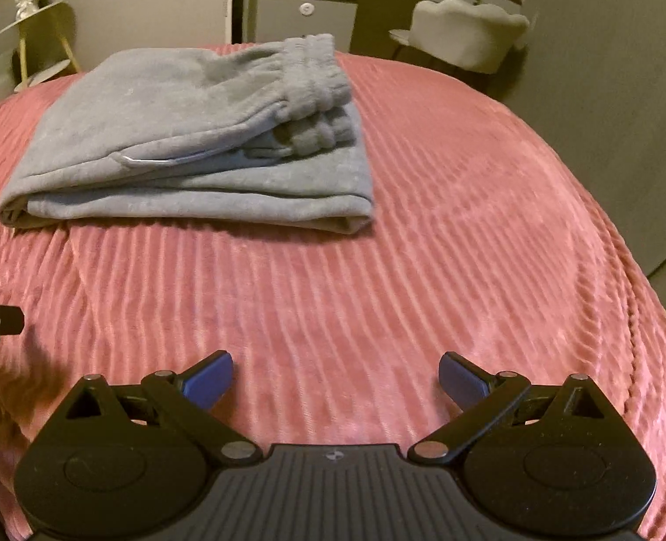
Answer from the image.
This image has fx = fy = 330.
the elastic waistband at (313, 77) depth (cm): 24
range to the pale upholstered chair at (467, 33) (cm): 91
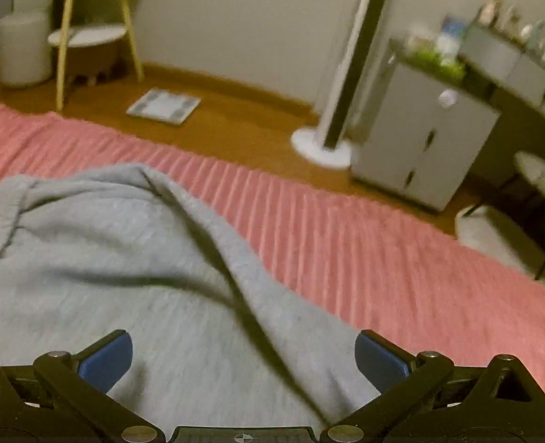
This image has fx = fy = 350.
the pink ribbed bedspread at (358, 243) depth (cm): 31
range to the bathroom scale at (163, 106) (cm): 138
